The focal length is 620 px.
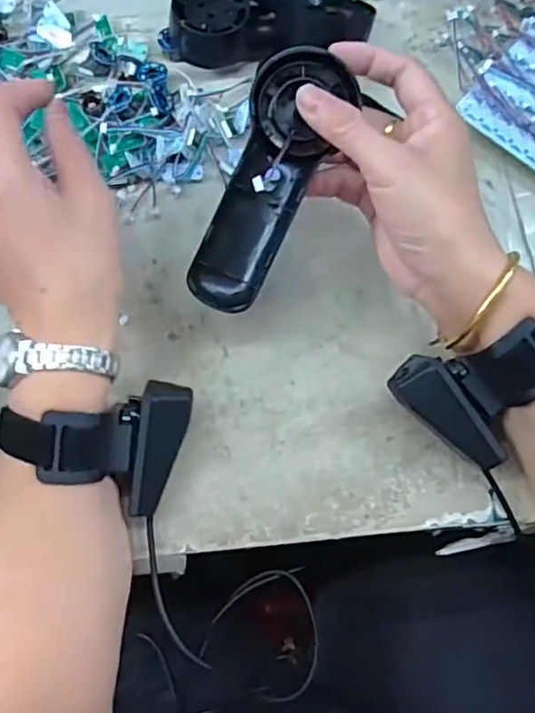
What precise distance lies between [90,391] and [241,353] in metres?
0.113

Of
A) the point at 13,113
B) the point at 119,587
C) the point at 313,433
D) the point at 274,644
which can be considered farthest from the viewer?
the point at 274,644

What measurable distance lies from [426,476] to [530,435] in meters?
0.065

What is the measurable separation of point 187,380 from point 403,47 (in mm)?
314

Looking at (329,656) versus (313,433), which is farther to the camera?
(329,656)

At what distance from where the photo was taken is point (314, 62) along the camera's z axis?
33.2cm

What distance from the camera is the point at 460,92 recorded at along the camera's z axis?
0.437m

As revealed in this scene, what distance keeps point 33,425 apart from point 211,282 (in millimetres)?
126

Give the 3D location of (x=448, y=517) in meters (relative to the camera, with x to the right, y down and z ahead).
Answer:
(0.105, 0.093, 0.371)

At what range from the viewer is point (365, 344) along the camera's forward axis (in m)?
0.397

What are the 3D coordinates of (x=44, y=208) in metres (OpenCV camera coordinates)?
(-0.108, -0.072, 0.288)

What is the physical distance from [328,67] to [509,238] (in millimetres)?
180

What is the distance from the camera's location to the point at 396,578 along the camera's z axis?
470mm

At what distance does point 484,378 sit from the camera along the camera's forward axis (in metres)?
0.339

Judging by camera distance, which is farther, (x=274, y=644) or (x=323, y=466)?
(x=274, y=644)

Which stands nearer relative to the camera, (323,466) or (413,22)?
(323,466)

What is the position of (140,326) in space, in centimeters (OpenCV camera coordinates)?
(-8.3, -2.0, 39.7)

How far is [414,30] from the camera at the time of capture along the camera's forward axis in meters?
0.473

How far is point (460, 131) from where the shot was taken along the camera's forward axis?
1.090 feet

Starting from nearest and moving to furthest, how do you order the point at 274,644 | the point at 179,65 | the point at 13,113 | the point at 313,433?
the point at 13,113
the point at 313,433
the point at 179,65
the point at 274,644

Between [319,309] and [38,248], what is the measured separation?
188 mm

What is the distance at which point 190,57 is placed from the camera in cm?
44.4

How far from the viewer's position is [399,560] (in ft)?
1.539
